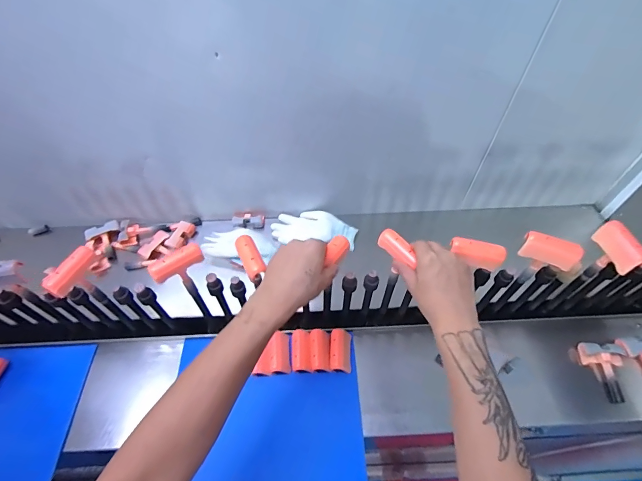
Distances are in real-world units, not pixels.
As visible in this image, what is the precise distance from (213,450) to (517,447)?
47.8cm

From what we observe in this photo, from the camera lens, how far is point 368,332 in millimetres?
846

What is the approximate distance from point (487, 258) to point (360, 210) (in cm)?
41.6

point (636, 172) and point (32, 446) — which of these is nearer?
point (32, 446)

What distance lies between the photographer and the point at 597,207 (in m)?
0.920

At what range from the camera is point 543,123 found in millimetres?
869

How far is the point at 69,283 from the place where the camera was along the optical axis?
50.2cm

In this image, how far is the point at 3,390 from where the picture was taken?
25.43 inches

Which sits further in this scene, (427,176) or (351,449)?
(427,176)

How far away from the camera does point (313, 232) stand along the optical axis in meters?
0.831

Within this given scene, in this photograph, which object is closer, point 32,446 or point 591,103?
point 32,446

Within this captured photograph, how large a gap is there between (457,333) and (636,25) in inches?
29.61

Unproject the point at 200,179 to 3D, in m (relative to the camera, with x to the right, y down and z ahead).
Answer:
(-0.289, -0.146, 0.836)

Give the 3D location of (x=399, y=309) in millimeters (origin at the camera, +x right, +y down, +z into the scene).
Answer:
(161, 141, 716)

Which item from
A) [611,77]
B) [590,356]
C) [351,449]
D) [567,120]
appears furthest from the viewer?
[567,120]

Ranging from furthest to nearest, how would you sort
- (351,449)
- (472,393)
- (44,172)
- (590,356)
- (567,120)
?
(44,172), (567,120), (590,356), (351,449), (472,393)

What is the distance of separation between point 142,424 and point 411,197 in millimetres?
718

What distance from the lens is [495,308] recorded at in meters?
0.707

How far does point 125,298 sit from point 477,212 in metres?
0.842

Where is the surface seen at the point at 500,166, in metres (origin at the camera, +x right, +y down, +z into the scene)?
(0.415, -0.171, 0.807)

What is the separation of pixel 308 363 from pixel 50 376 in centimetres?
50.7

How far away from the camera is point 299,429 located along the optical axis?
62.7cm

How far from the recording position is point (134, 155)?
0.740m
